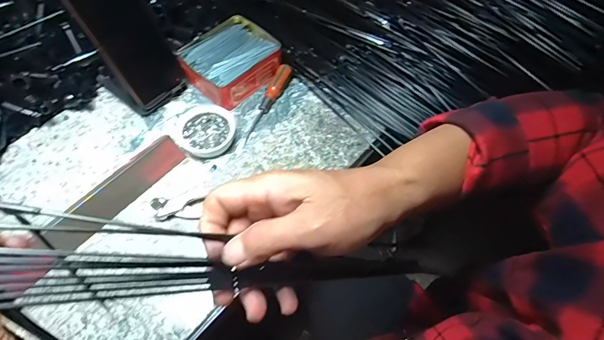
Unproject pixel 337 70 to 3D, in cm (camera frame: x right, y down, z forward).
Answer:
(5.2, -14.7, 55.5)

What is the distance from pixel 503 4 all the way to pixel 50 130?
2.049ft

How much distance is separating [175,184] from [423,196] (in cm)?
32.2

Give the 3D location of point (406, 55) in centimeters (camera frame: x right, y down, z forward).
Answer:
(15.2, -16.5, 54.2)

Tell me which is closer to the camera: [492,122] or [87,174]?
[492,122]

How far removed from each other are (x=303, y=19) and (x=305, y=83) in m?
0.105

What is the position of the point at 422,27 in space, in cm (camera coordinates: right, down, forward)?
(17.5, -20.7, 54.0)

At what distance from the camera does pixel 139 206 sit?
1.501ft

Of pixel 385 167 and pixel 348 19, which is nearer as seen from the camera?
pixel 385 167

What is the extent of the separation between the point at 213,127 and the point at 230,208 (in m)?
0.292

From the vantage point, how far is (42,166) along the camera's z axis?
47.8 cm

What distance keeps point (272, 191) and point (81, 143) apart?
395 mm

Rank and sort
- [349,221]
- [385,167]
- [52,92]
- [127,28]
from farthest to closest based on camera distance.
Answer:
[52,92]
[127,28]
[385,167]
[349,221]

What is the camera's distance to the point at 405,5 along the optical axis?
1.810 feet

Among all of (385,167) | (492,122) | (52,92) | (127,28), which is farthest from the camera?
(52,92)

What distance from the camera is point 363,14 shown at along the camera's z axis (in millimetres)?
565

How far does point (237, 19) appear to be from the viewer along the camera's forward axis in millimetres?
571

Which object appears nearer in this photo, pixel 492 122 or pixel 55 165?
pixel 492 122

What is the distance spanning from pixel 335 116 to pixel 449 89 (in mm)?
162

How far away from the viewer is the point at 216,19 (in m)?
0.593

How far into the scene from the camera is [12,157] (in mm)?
482

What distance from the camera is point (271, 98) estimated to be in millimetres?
530

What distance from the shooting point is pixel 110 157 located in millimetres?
486
